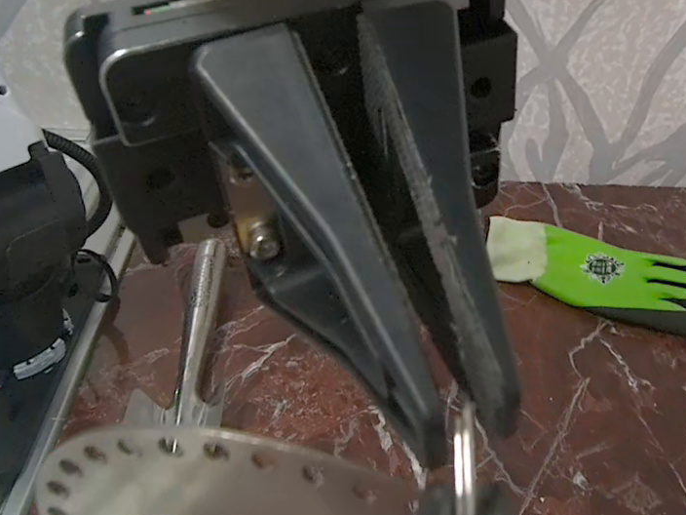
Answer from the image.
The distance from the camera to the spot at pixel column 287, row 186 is 11.9 cm.
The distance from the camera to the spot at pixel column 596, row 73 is 74.8 cm.
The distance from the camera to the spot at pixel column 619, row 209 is 72.4 cm.
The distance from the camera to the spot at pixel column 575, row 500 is 45.4 cm.
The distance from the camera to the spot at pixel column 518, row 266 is 62.3 cm.
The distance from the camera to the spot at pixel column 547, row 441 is 49.0 cm.
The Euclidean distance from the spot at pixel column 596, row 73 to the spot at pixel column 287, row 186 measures 73.3 cm.
